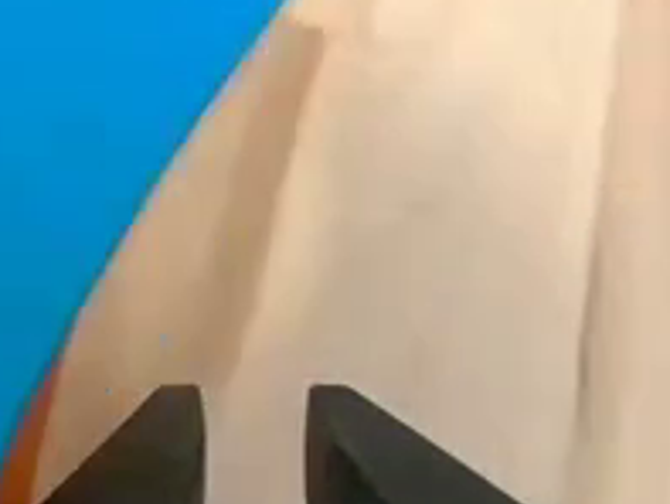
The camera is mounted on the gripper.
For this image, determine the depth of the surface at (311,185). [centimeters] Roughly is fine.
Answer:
Approximately 15 centimeters.
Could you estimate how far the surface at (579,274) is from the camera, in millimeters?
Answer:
Its depth is about 176 millimeters.
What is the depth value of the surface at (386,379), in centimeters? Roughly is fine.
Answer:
The depth is 16 centimeters.
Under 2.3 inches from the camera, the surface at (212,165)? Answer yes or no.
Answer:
no
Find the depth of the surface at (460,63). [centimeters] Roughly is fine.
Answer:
The depth is 17 centimeters.
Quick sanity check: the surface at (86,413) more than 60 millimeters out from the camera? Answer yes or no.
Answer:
yes
